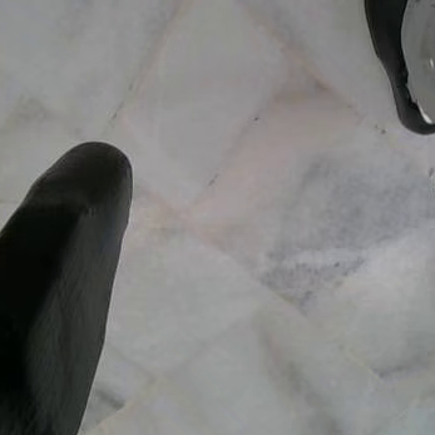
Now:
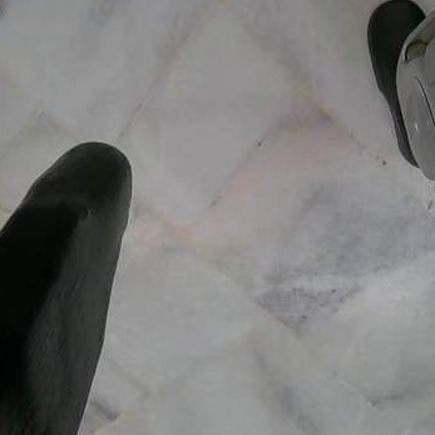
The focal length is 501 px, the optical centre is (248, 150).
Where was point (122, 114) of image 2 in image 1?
[113, 95]
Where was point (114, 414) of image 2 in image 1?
[120, 402]
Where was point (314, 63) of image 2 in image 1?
[308, 33]
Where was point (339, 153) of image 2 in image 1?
[337, 124]
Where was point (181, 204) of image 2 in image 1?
[178, 185]
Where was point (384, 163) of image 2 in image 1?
[383, 132]
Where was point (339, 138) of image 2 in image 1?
[336, 109]
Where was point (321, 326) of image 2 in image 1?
[326, 301]
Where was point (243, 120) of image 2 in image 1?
[238, 95]
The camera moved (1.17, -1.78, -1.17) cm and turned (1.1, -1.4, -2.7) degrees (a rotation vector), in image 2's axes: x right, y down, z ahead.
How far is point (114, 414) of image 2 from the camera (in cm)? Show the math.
In image 1: (120, 402)
Lens distortion: small
Corrected for the turn = (120, 402) rotated by (-1.1, 1.4, 2.7) degrees = (120, 406)
Shift in y = 406 - 414 = -8 px, too small to triangulate
Estimated depth ≈ 72.2 cm
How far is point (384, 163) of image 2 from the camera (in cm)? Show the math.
In image 1: (383, 132)
Lens distortion: small
Corrected for the turn = (383, 132) rotated by (-1.1, 1.4, 2.7) degrees = (397, 148)
Shift in y = 148 - 163 = -15 px
Pixels from centre = 148 - 150 = -2 px
Depth = (focal length · move down - pixels from centre · move ahead) / shift = (501 · (-1.78) - (-2) · (-1.17)) / (-15) = (-891.78 - 2.34) / (-15) = -894.12 / (-15) = 59.6 cm
